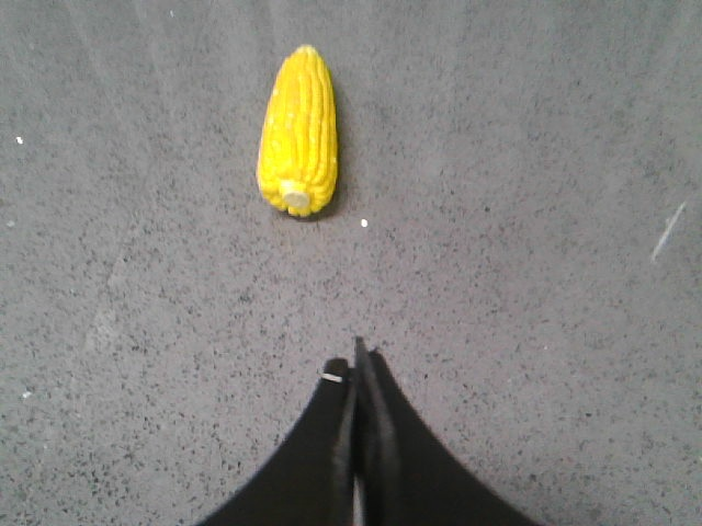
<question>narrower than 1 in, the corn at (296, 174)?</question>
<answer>No.</answer>
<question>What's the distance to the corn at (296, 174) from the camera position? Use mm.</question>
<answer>Maybe 328 mm.</answer>
